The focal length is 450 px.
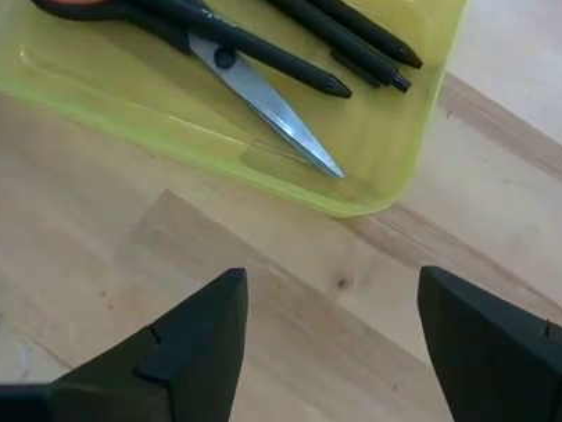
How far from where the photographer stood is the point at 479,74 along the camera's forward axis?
232mm

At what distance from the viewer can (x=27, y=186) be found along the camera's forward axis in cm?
21.7

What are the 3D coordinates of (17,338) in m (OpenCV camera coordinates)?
(-0.116, 0.056, 0.203)

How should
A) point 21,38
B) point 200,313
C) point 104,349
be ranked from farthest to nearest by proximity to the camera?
point 21,38
point 104,349
point 200,313

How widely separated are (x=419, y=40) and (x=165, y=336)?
0.216m

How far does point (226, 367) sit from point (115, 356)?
0.026 metres

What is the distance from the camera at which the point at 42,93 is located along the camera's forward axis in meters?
0.224

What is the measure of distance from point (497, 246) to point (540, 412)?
169mm

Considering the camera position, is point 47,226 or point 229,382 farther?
point 47,226

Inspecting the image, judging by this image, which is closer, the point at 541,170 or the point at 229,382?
the point at 229,382

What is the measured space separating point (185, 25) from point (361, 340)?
17.1cm

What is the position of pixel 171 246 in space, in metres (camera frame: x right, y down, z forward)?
(-0.050, 0.016, 0.212)

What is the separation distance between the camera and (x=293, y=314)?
0.678 ft

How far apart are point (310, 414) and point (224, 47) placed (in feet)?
0.575

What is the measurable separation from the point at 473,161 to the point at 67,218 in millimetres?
198

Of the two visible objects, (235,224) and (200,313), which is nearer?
(200,313)

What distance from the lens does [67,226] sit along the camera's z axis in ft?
0.700

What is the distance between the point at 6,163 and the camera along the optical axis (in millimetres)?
219

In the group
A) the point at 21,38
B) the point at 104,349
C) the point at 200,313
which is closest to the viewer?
the point at 200,313

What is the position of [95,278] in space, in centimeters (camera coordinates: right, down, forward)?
(-8.4, 3.1, 20.9)

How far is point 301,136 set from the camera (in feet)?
0.713

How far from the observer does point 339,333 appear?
205mm

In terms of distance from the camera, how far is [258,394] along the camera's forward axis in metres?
0.200
